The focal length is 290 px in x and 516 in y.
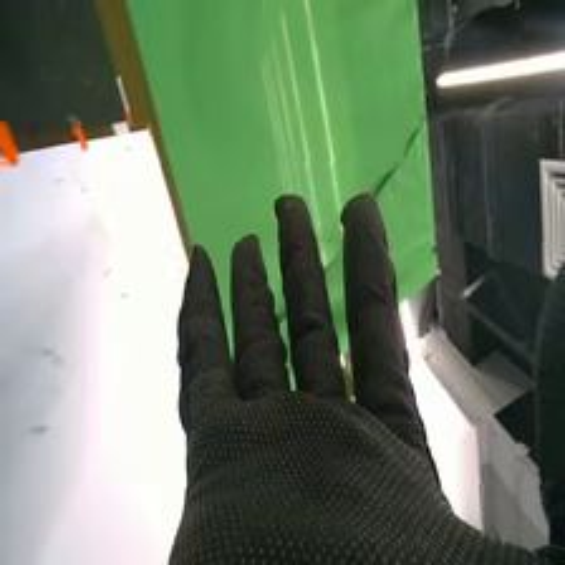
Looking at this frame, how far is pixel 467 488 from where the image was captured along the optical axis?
9.264ft

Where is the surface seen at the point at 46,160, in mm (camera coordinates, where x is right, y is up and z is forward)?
(-179, 51, 212)

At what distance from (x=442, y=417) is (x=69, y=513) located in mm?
3461

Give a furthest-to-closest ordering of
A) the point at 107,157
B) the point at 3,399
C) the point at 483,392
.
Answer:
the point at 483,392 → the point at 107,157 → the point at 3,399

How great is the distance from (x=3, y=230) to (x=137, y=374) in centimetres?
12.4

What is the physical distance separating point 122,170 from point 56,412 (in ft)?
0.658

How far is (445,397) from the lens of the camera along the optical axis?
3.124 metres

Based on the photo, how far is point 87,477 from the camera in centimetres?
18.2

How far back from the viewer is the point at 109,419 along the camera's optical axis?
0.706 feet

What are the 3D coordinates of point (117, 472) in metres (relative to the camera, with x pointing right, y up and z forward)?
(-0.125, -0.080, 0.210)

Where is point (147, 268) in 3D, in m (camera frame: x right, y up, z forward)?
(-0.163, 0.008, 0.337)

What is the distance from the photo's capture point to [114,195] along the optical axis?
0.298 m

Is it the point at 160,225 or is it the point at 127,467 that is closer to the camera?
the point at 127,467

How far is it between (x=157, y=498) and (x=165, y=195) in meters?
0.285

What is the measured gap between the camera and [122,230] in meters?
0.299

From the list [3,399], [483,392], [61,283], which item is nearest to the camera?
[3,399]

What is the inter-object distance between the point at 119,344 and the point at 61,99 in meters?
0.130

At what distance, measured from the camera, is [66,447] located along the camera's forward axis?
0.173 metres

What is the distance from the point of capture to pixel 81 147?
25.9 cm

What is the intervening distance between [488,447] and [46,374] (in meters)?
3.479

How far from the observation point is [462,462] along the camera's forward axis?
9.189ft

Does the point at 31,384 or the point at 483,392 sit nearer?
the point at 31,384
